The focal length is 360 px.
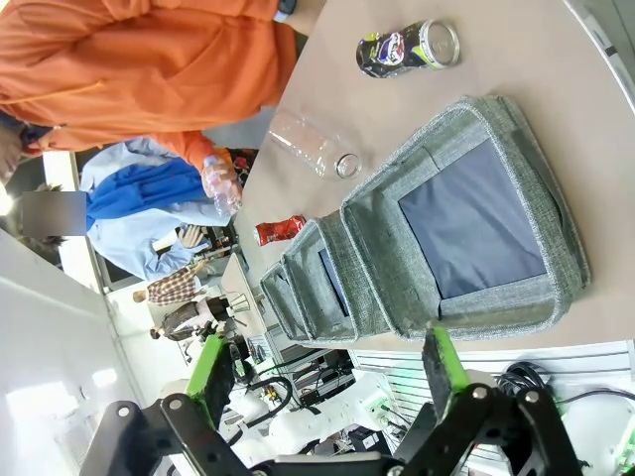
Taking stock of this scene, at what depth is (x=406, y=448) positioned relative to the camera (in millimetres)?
710

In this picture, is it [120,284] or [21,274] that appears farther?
[120,284]

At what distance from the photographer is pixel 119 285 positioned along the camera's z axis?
5.179m

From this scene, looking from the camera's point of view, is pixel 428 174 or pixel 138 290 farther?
pixel 138 290

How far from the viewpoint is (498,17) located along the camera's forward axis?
0.279 meters

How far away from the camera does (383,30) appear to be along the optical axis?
425 mm

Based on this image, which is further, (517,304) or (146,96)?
(146,96)

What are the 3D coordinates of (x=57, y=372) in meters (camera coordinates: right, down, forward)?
(-2.250, 1.105, 2.364)

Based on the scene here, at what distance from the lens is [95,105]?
0.573 metres

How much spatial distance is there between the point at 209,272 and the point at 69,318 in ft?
6.770

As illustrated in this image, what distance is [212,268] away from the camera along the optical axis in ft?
15.892

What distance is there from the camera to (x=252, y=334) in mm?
2632

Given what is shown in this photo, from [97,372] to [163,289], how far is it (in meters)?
1.460

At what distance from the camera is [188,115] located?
2.264ft

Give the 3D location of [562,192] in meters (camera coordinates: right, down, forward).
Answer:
(0.242, -0.051, 0.296)

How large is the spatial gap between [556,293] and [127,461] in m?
0.309

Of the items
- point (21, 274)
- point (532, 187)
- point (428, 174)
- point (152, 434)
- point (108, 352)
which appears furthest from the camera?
point (108, 352)

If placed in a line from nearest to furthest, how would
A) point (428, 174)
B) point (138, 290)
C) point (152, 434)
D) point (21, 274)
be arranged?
point (152, 434)
point (428, 174)
point (21, 274)
point (138, 290)

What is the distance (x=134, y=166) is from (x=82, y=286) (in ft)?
12.861

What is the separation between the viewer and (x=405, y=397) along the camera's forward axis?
969mm

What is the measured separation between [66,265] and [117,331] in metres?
1.317

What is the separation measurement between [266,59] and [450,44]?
0.466 metres

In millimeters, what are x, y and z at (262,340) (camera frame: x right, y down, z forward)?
(-393, 680, 2447)
